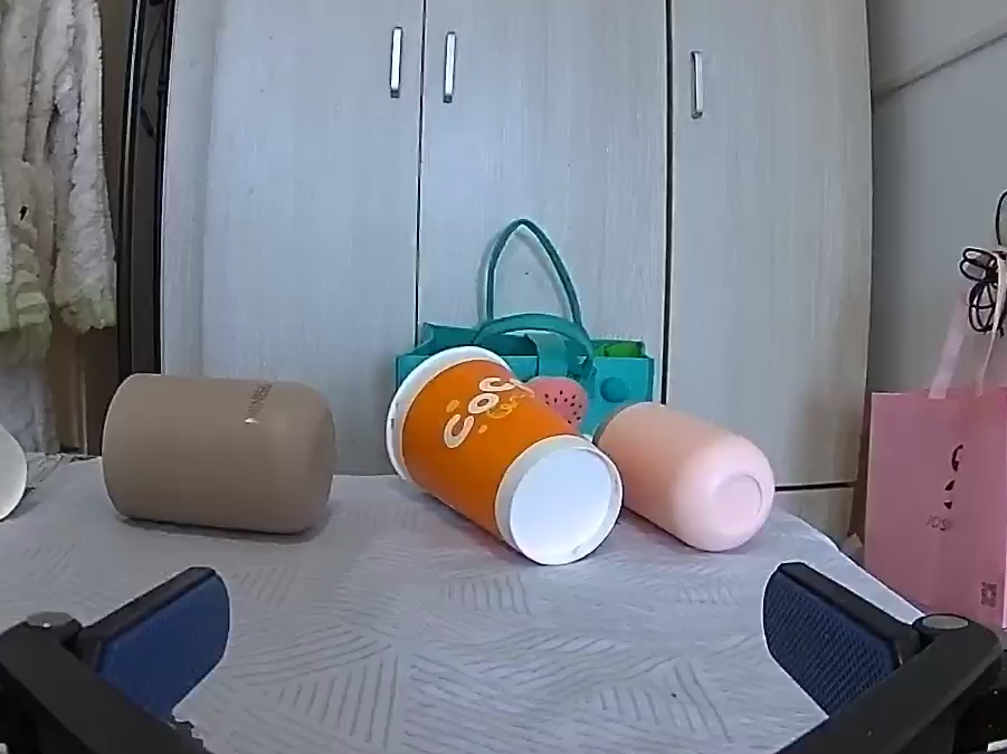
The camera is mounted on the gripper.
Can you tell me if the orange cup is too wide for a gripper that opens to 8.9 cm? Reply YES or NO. NO.
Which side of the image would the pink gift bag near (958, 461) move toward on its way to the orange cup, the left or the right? left
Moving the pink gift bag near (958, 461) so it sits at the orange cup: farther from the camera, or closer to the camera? closer
